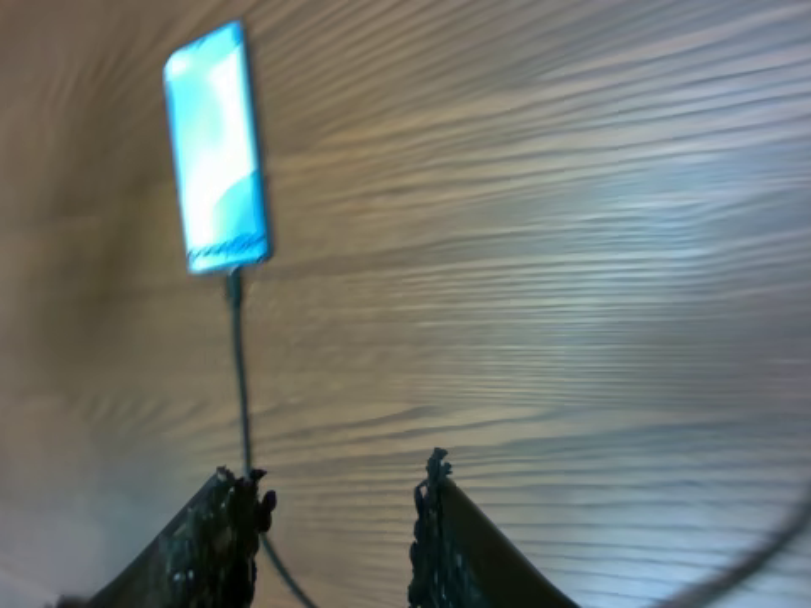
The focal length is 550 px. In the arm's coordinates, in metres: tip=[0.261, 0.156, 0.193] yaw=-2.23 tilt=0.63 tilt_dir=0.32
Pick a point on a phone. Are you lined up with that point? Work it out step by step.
Phone: pixel (206, 81)
Spot straight below the gripper: (563, 341)
Error right in the picture ≈ -0.232 m
Error up in the picture ≈ 0.158 m
Picture right, in the arm's axes = (cos(yaw), sin(yaw)) = (cos(-2.23), sin(-2.23)) = (-0.612, -0.790)
Picture up, in the arm's axes = (-sin(yaw), cos(yaw)) = (0.790, -0.612)
Move = error right × picture right + error up × picture up = -0.232 × (-0.612, -0.790) + 0.158 × (0.790, -0.612) = (0.267, 0.087) m
New position = tip + move = (0.261, 0.156) + (0.267, 0.087) = (0.528, 0.243) m
Length of the move = √(0.267² + 0.087²) = 0.281 m
Lined up (within 0.02 m)? 0.281 ≥ 0.02, so no
